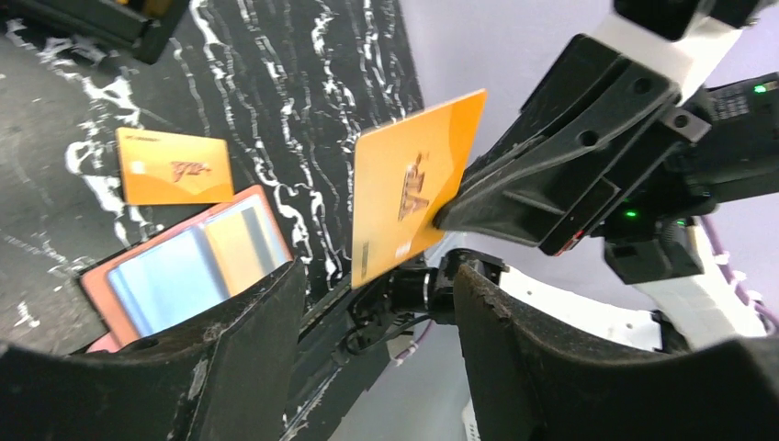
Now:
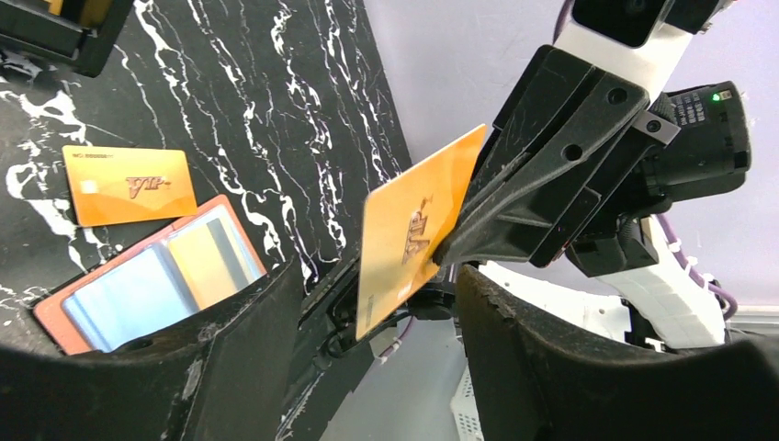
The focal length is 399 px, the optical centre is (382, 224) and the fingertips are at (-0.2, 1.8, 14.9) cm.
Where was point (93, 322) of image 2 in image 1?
[133, 295]
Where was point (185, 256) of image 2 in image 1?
[219, 241]
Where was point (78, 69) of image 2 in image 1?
[138, 56]
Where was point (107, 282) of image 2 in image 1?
[148, 259]
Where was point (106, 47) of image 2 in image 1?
[163, 37]
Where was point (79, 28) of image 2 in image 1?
[143, 18]
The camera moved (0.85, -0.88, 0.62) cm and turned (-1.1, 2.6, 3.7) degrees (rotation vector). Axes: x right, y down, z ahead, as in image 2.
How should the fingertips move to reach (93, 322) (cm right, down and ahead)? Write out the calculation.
In image 1: (133, 295)
Lens distortion: small
With the camera's turn undone = (133, 295) rotated by (1.1, -2.6, -3.7) degrees = (113, 306)
Shift in x = 113 − 93 = 20 px
Pixels from centre = 113 − 382 = -269 px
Depth = (focal length × move right − pixels from centre × move ahead) / shift = (399 × 0.85 − (-269) × 0.62) / 20 = (339.15 − (-166.78)) / 20 = 505.93 / 20 = 25.3 cm
Right of the camera ≈ -18.6 cm
Down from the camera ≈ 6.3 cm
Offset = (right, down, depth) − fingertips = (-18.6, 6.3, 25.3) − (-0.2, 1.8, 14.9) = (-18.4, 4.5, 10.4) cm
Is that point where the fingertips would close? no
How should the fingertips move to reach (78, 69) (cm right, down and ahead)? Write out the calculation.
In image 1: (138, 56)
Lens distortion: small
With the camera's turn undone = (138, 56) rotated by (1.1, -2.6, -3.7) degrees = (99, 59)
Shift in x = 99 − 78 = 21 px
Pixels from centre = 99 − 382 = -283 px
Depth = (focal length × move right − pixels from centre × move ahead) / shift = (399 × 0.85 − (-283) × 0.62) / 21 = (339.15 − (-175.46)) / 21 = 514.61 / 21 = 24.5 cm
Right of the camera ≈ -19.0 cm
Down from the camera ≈ -9.7 cm
Offset = (right, down, depth) − fingertips = (-19.0, -9.7, 24.5) − (-0.2, 1.8, 14.9) = (-18.8, -11.5, 9.6) cm
Is that point where the fingertips would close? no
